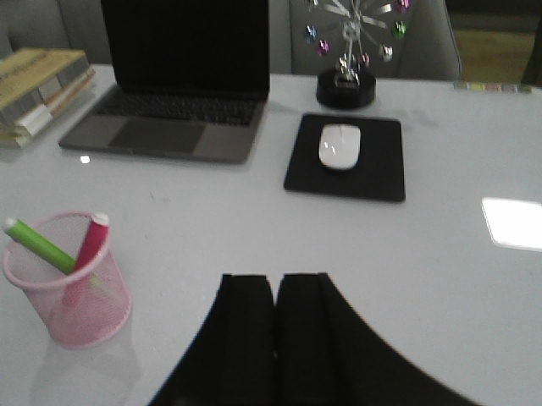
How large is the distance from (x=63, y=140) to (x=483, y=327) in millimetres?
630

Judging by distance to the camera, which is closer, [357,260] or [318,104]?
[357,260]

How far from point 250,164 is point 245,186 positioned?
0.053 meters

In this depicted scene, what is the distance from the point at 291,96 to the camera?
30.60 inches

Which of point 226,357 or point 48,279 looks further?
point 48,279

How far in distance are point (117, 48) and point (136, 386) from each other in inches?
24.29

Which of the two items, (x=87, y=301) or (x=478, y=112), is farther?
(x=478, y=112)

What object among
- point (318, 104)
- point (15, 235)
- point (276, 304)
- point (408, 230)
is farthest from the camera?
point (318, 104)

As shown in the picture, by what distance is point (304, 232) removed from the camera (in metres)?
0.512

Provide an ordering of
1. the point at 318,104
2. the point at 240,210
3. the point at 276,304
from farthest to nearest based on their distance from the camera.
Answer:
the point at 318,104 > the point at 240,210 > the point at 276,304

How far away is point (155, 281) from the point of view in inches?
18.16

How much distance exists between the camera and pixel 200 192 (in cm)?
57.5

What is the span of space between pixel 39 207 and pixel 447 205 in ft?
1.766

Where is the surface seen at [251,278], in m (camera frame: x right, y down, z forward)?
(-0.004, 0.023, 0.112)

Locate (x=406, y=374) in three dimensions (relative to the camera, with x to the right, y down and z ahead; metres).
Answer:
(0.024, 0.032, 0.074)

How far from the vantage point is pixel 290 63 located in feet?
3.196

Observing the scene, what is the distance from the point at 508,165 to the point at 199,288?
1.545 ft

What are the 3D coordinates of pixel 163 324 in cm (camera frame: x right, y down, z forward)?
(-10.5, 13.1, 41.9)

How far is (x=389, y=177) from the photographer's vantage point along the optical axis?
59.0 centimetres

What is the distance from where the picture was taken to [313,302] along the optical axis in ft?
0.335

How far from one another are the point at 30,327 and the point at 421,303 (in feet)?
1.301

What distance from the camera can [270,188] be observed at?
0.580m

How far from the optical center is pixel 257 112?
0.719 meters
